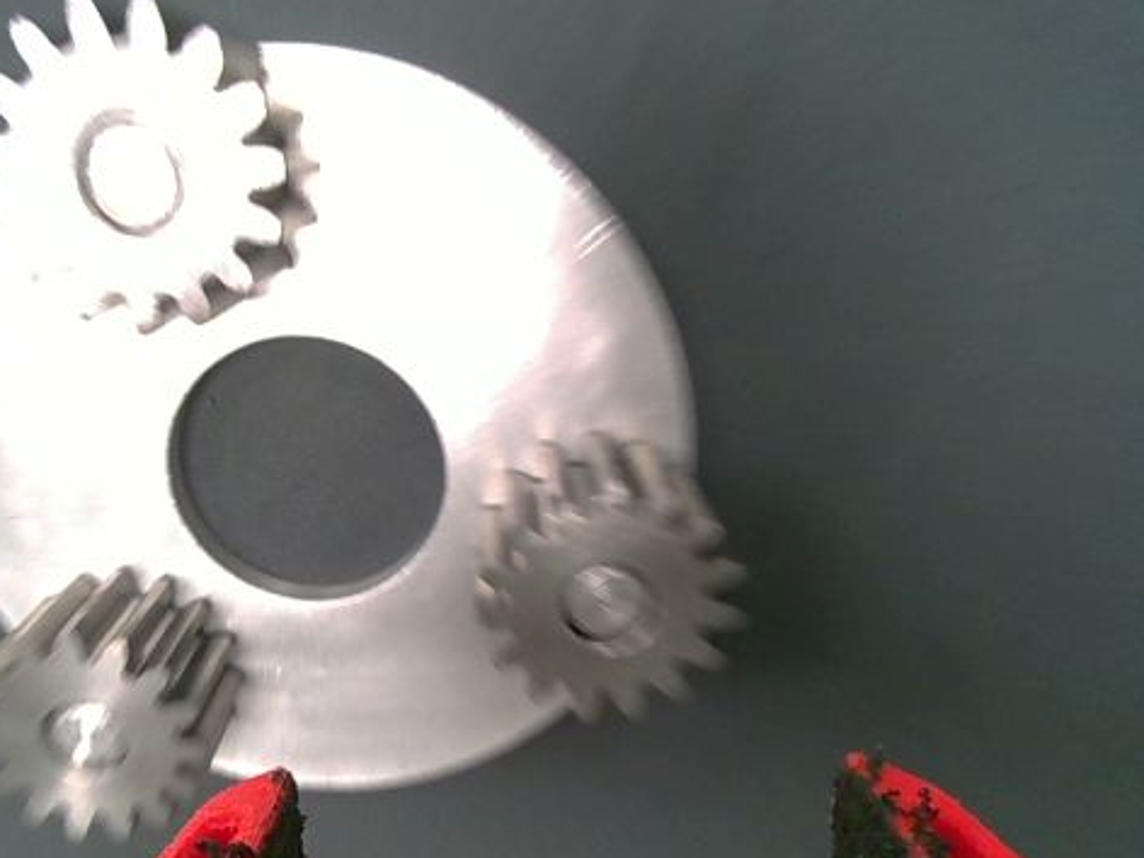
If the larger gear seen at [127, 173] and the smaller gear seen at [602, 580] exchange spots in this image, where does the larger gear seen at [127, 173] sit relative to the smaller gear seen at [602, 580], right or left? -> right
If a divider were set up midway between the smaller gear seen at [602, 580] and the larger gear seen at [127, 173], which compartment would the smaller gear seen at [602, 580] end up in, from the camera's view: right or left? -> right
